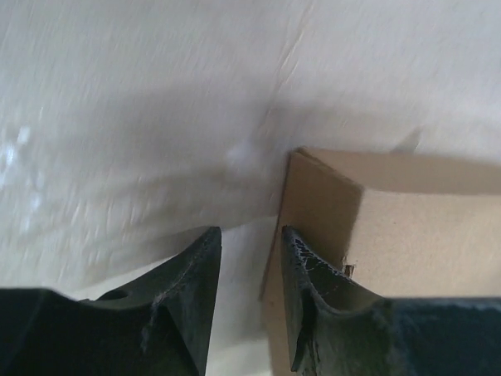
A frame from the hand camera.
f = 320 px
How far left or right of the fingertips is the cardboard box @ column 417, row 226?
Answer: 0.068 m to the right
